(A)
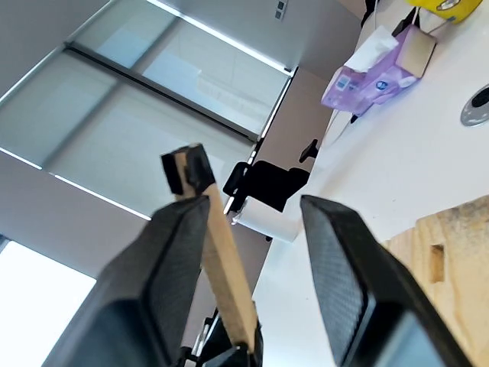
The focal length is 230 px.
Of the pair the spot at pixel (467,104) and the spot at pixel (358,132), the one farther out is the spot at pixel (358,132).
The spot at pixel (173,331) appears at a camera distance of 6.7 cm.
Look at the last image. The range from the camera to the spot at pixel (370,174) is 42.5 cm.
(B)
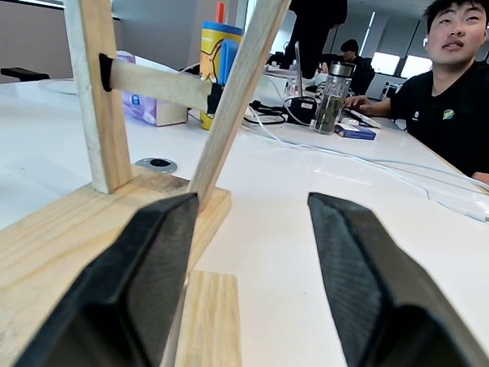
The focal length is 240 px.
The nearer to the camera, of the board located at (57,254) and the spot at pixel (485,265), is the board located at (57,254).
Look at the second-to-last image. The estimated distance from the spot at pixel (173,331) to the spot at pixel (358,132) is 63.6 cm.
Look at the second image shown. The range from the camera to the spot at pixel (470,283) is 23.4 cm.
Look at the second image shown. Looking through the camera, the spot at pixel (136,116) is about 54.2 cm away.
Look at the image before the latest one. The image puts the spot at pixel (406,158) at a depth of 34.7 cm.
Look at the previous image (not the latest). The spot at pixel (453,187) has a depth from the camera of 24.6 cm.
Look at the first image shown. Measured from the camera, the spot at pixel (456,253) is 18.6 cm away.
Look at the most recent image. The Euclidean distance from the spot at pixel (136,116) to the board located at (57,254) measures 43.7 cm.
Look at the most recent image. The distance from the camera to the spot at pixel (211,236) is 23.1 cm.
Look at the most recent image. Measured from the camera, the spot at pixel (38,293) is 13.9 cm away.
